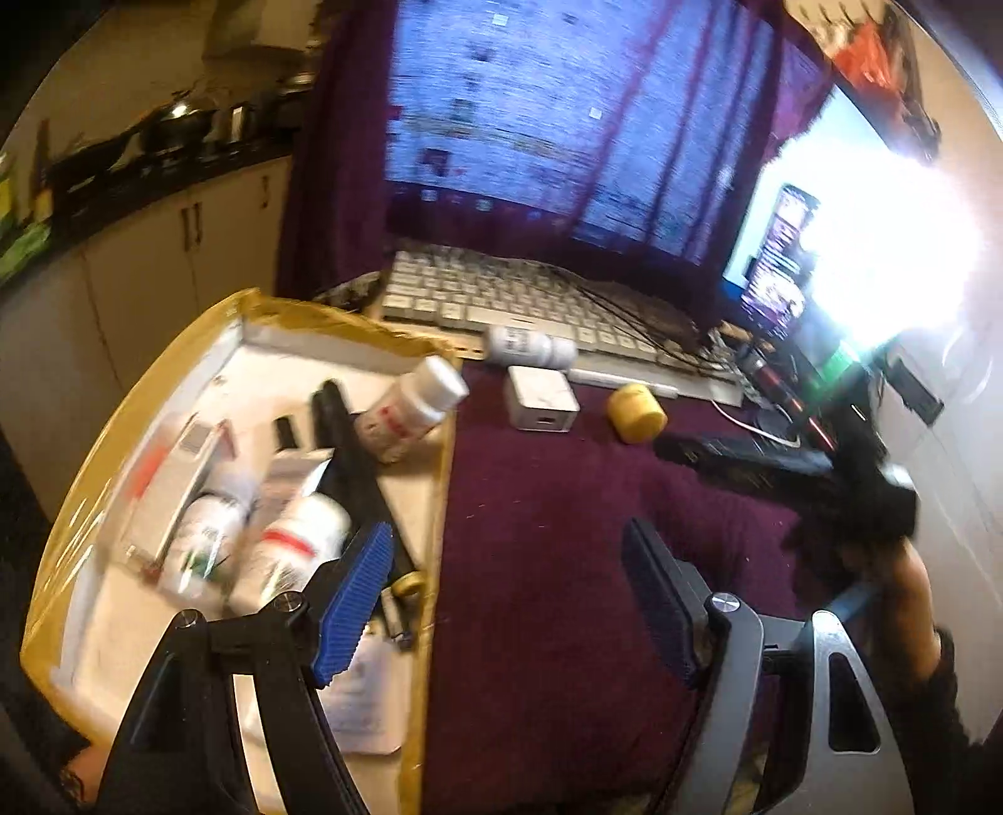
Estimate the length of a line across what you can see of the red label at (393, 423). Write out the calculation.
Actual size: about 2.1 cm
Endpoints: (381, 408), (405, 438)
Size in the image = sqrt((405 - 381)^2 + (438 - 408)^2) = 38 px
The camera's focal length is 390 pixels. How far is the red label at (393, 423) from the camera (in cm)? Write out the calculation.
Distance = focal length * actual size / size in the image = 390 * 2.1 / 38 = 21.6 cm
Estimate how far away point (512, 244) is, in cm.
37.3
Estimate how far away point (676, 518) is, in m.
0.252
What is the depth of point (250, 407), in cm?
21.6
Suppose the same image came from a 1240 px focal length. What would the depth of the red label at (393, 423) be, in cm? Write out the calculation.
Distance = focal length * actual size / size in the image = 1240 * 2.1 / 38 = 68.5 cm
